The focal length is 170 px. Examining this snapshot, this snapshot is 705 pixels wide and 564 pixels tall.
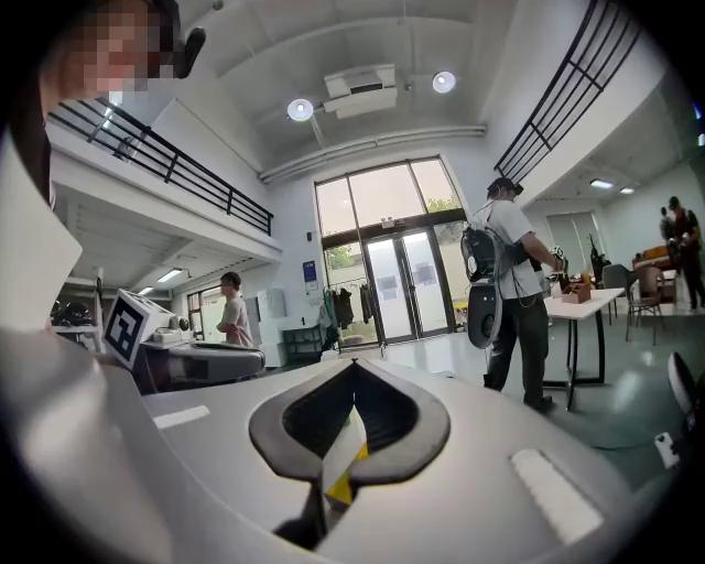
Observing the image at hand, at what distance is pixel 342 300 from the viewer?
317.2 cm

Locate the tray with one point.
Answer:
[342,485]

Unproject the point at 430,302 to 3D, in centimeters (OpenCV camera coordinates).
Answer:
(157.5, 50.7, 331.0)

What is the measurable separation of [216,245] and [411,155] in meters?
4.713

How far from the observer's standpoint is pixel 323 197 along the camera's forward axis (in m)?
4.010

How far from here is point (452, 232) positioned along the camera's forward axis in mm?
3342

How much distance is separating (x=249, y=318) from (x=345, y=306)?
2138mm

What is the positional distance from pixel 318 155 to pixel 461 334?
16.819 feet

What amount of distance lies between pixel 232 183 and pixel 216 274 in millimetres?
2578

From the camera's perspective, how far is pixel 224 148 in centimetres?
243.3

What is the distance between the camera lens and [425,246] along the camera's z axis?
3434 millimetres

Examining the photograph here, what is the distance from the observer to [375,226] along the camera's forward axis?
3623 millimetres

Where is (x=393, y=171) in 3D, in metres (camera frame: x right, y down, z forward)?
(0.985, -2.734, 3.774)

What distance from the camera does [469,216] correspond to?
310.8cm

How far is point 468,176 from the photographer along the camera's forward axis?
3.091m
